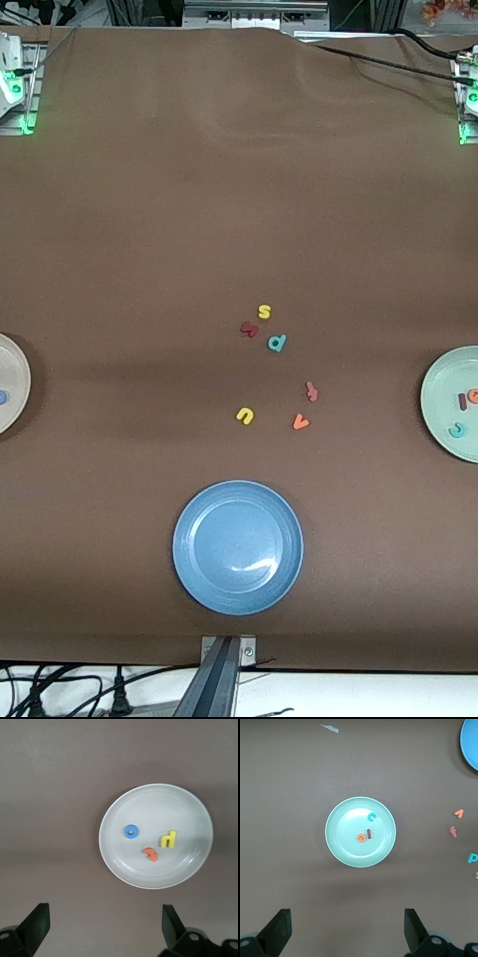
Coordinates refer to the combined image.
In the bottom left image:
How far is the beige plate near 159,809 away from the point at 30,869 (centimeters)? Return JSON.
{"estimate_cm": 28.6}
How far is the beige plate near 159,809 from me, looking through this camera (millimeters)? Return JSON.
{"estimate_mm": 334}
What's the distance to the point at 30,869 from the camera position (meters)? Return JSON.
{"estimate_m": 0.400}
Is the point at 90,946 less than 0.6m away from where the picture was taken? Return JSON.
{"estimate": true}
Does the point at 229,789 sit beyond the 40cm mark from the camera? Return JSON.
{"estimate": false}
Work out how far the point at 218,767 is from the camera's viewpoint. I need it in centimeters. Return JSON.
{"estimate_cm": 31.2}
